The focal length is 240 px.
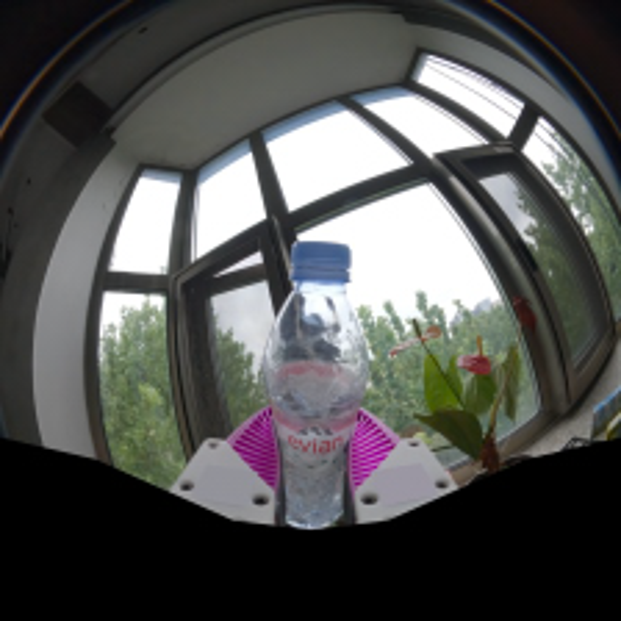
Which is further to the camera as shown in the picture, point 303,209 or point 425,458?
point 303,209

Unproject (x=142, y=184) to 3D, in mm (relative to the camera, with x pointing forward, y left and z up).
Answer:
(1228, 1201, 895)

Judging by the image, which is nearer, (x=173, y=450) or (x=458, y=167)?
(x=458, y=167)

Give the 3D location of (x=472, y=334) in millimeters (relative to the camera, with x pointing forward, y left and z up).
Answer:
(644, -515, -78)

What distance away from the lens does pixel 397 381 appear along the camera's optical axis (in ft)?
2.260

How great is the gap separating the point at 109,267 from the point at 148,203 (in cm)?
57.0

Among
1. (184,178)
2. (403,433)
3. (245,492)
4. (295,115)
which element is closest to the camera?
(245,492)

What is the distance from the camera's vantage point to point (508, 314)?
1.996 ft

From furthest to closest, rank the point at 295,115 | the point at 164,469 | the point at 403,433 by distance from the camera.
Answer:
the point at 295,115
the point at 164,469
the point at 403,433

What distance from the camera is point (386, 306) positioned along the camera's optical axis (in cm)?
76.9

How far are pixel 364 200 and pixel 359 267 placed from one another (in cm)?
30.2

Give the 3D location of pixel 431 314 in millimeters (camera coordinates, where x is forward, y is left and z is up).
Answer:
(710, -385, -16)

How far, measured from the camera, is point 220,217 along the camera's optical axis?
123.4 centimetres

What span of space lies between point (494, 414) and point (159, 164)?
89.91 inches

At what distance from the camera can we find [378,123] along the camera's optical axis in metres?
0.997

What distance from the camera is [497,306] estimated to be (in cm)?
63.2

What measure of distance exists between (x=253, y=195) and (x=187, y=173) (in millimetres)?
857

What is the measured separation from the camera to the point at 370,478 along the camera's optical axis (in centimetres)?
7.3

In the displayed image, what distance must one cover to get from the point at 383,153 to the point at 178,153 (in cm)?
149.7

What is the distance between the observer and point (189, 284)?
3.330 ft

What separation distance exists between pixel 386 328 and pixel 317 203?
0.590 meters

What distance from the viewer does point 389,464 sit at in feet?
0.260
